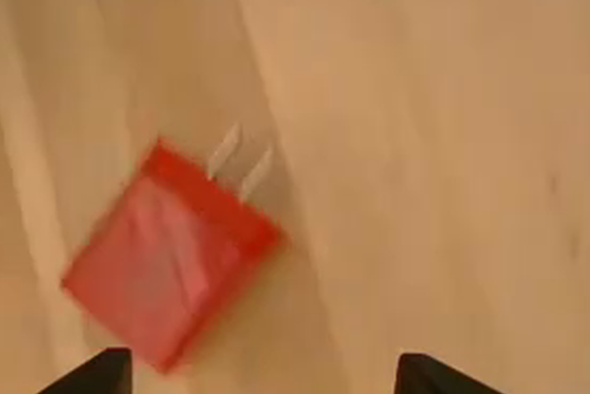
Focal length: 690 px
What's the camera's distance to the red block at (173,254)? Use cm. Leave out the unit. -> 20.3
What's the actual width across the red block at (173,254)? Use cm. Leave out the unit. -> 4.5
